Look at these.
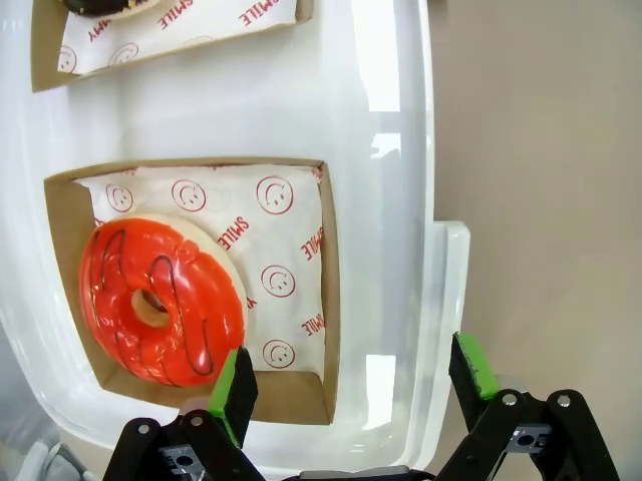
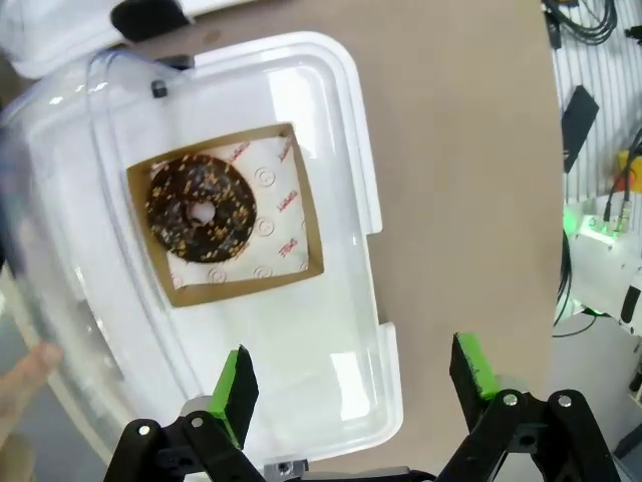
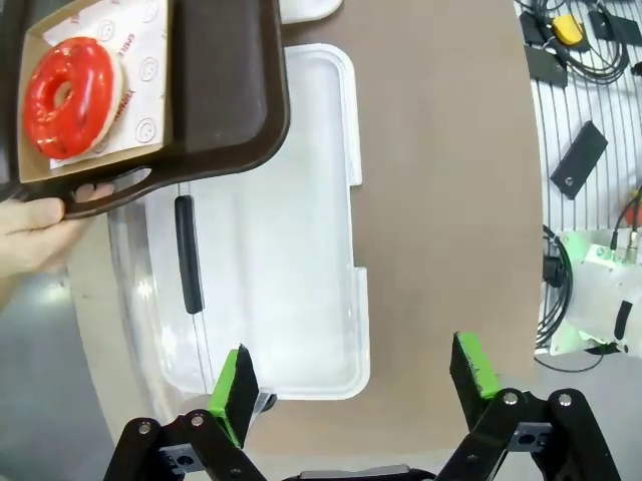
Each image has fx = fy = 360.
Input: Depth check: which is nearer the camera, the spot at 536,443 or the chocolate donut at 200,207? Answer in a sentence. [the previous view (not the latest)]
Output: That would be the spot at 536,443.
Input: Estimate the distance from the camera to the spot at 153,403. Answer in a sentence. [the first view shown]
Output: I'd say 0.179m.
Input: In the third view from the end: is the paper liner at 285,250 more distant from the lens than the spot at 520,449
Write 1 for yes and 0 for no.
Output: 1
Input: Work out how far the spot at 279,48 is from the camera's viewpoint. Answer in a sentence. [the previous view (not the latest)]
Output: The camera is 0.260m from the spot at 279,48.
